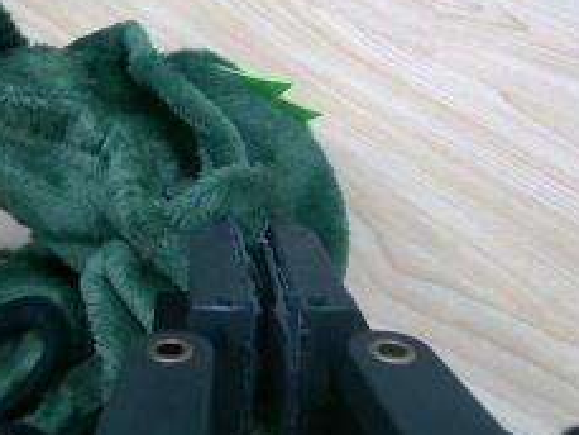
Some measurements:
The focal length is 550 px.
<question>What is the distance between the camera and the cloth at (94, 153), in cm? No need to be exact. Use a full sentence.</question>
<answer>Relative to the camera, the cloth at (94, 153) sits at a depth of 13 centimeters.</answer>
<question>The cloth at (94, 153) and point (572, 418): distance, in cm? No need to be exact. Use a full sentence.</question>
<answer>As the crow flies, the cloth at (94, 153) to point (572, 418) is 16 centimeters.</answer>
<question>Tell me the distance between the camera and point (367, 49). (Unit: cm) No need to be exact. Use a full sentence.</question>
<answer>The depth of point (367, 49) is 29 centimeters.</answer>
